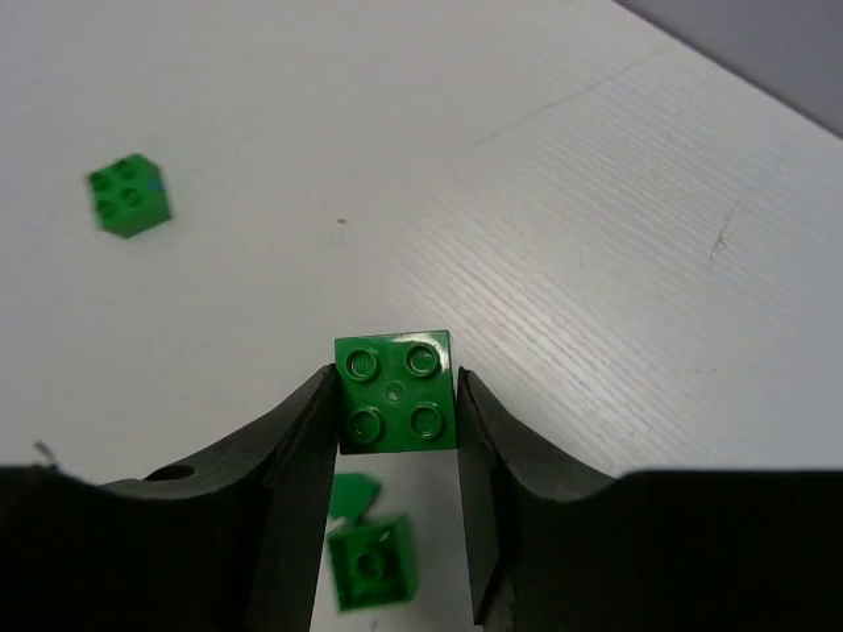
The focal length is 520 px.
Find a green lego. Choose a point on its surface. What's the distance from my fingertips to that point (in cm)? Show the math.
Where the fingertips would meet: at (399, 381), depth ≈ 14.9 cm
Green lego: at (127, 190), depth ≈ 26.3 cm
Ahead = object depth - fingertip depth = 26.3 - 14.9 = 11.4 cm
Right of the fingertips ≈ -14.6 cm
Down from the fingertips ≈ -8.5 cm
Total distance = √(ahead² + right² + down²) = √(11.4² + (-14.6)² + (-8.5)²) = 20.4 cm
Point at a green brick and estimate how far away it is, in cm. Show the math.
Position in the image: (397, 375)
Edge pixels: (392, 334), (398, 450)
Size in pixels = √((398 - 392)² + (450 - 334)²) = 116 px
Physical size ≈ 3.0 cm
Depth = focal length × physical size / size in pixels = 520 × 3.0 / 116 = 13.4 cm
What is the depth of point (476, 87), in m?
0.250
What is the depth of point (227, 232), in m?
0.263
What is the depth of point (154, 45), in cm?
28.8
